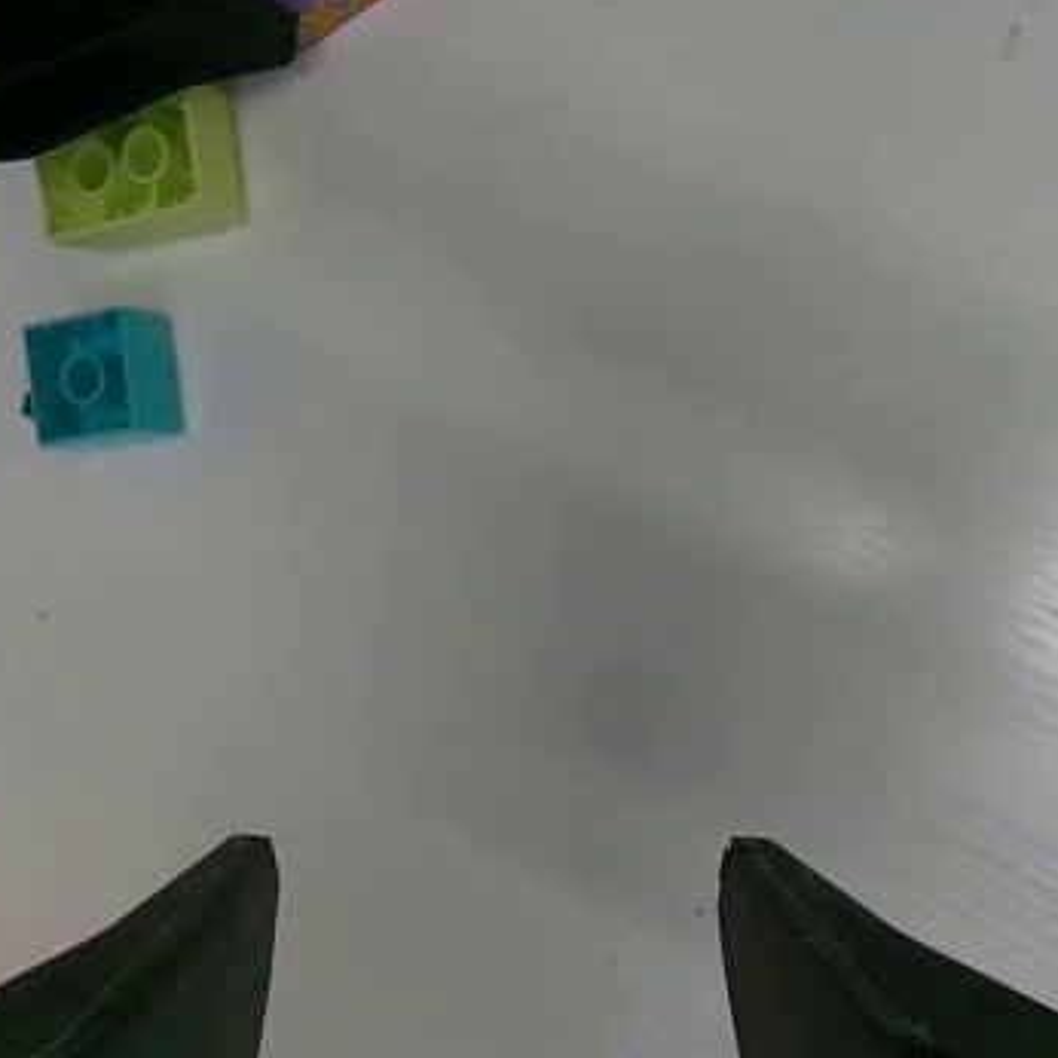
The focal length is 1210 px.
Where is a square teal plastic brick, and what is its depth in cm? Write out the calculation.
Pixel: (105, 368)
Endpoints: (31, 386), (174, 368)
Size in the image = √((174 − 31)² + (386 − 368)²) = 144 px
True size ≈ 3.8 cm
Depth = focal length × true size ÷ size in the image = 1210 × 3.8 ÷ 144 = 31.9 cm
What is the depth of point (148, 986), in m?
0.097
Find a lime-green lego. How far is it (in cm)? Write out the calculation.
Pixel: (160, 175)
Endpoints: (45, 192), (236, 152)
Size in the image = √((236 − 45)² + (192 − 152)²) = 195 px
True size ≈ 5.2 cm
Depth = focal length × true size ÷ size in the image = 1210 × 5.2 ÷ 195 = 32.3 cm
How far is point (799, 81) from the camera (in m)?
0.265
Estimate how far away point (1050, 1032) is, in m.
0.085
